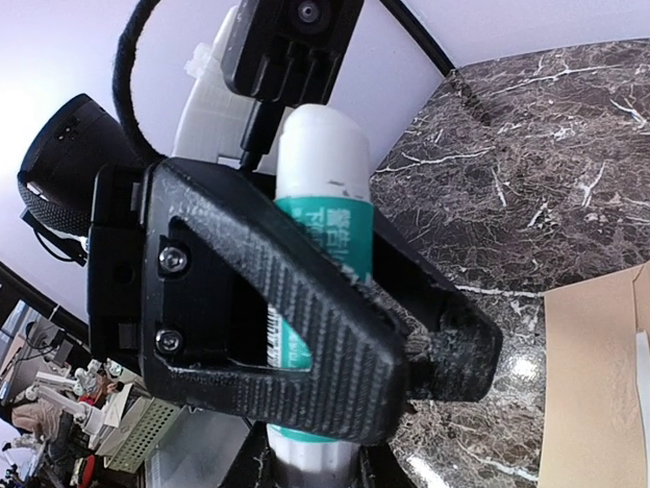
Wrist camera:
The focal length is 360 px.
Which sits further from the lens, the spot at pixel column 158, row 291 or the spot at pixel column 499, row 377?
The farther one is the spot at pixel column 499, row 377.
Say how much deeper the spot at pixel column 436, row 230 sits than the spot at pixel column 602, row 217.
The spot at pixel column 436, row 230 is 19.4 centimetres farther back.
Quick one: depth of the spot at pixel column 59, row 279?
About 57.9 centimetres from the camera.
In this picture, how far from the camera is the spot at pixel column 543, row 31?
It's 52.5 centimetres away.
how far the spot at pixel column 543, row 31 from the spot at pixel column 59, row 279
Around 107.9 centimetres, point to point.
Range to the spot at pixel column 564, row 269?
It's roughly 30.9 centimetres from the lens.
